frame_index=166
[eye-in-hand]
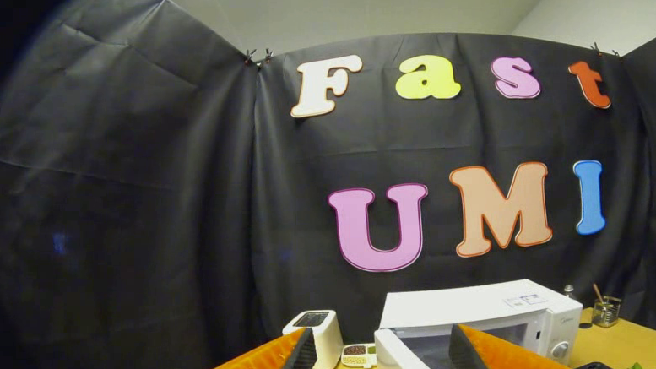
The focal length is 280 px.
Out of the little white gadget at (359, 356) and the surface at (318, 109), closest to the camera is the little white gadget at (359, 356).
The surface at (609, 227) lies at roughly 54.2 cm from the camera.
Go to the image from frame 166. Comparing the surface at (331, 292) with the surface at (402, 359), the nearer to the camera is the surface at (402, 359).
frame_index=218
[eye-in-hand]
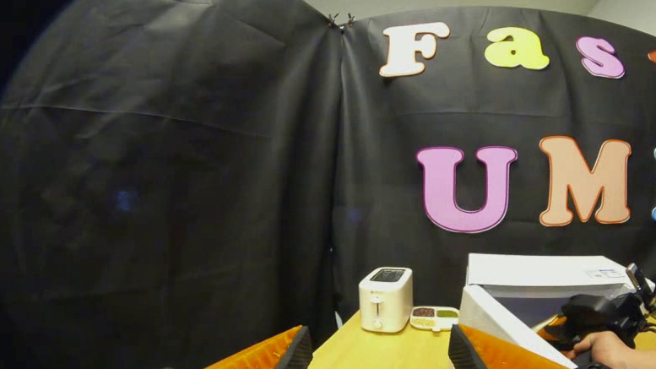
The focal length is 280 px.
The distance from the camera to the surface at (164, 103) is 48.0 cm.
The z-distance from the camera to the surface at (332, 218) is 91.2 cm.
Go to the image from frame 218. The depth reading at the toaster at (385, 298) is 58.6 cm.
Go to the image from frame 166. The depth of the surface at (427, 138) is 81.0 cm.
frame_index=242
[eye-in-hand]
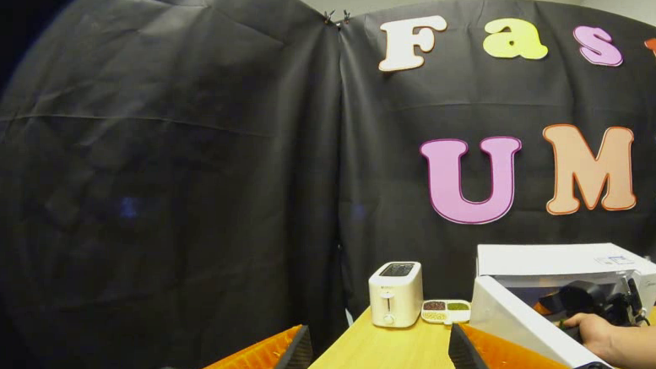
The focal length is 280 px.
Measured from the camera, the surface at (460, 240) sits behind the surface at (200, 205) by 19.9 cm.
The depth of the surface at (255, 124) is 67.4 cm.
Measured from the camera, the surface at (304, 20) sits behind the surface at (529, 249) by 40.5 cm.
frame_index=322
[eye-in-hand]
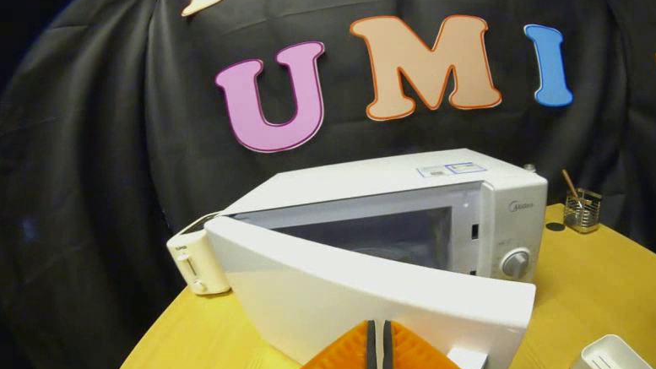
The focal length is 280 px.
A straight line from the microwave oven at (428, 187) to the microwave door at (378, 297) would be 17.5 cm long.
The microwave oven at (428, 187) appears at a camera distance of 27.3 cm.
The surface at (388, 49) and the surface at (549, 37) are 47.3 cm apart.
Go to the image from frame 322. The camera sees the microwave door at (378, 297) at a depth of 13.2 cm.
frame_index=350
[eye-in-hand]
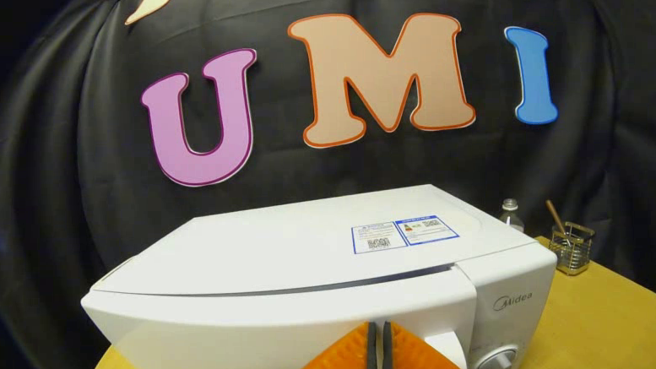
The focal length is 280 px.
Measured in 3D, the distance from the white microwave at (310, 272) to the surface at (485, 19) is 65.4 cm.
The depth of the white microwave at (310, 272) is 17.1 cm.
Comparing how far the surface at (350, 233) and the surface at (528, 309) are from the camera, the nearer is the surface at (528, 309).
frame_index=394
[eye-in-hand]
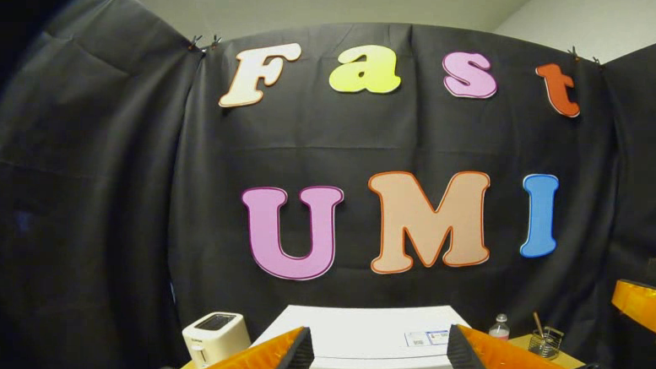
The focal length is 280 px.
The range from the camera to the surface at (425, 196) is 67.8 cm.
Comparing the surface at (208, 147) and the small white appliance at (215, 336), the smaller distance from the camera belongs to the small white appliance at (215, 336).
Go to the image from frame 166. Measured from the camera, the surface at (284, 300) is 82.5 cm away.
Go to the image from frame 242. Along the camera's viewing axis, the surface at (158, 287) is 41.9 cm out.
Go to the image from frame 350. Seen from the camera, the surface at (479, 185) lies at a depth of 50.0 cm.
